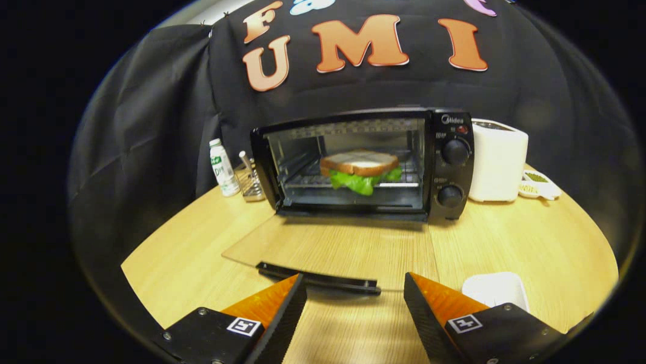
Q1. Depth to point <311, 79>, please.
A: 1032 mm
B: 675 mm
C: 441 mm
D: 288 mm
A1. B

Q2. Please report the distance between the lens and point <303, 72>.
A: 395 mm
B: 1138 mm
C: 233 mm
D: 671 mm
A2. D

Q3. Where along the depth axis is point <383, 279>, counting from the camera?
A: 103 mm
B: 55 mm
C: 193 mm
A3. C

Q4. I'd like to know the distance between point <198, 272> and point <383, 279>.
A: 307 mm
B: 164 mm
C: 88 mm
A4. A

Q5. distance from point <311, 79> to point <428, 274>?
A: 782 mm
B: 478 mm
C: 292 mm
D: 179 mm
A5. A

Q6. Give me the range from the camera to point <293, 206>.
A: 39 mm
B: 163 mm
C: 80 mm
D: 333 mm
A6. D

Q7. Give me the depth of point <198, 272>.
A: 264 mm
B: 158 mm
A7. A

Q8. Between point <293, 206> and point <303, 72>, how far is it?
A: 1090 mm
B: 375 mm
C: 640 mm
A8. C

